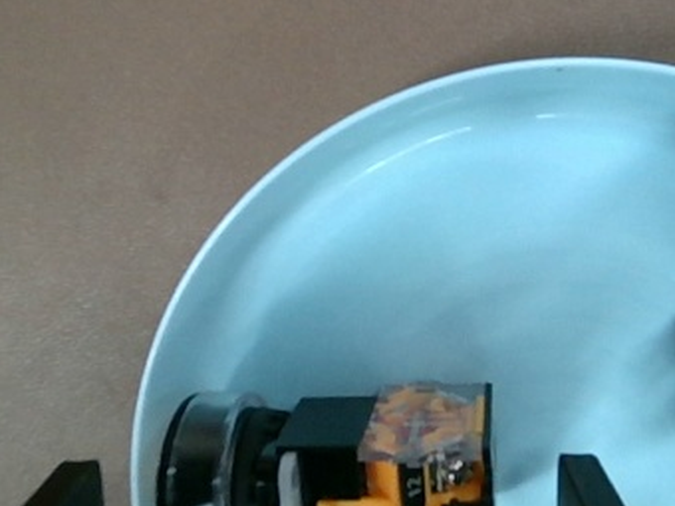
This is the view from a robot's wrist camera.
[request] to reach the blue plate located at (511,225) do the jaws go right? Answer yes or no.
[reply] yes
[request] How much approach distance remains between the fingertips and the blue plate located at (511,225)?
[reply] 0.8 centimetres
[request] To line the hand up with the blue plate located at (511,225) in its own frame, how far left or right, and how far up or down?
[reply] right: 3.8 centimetres / up: 5.3 centimetres
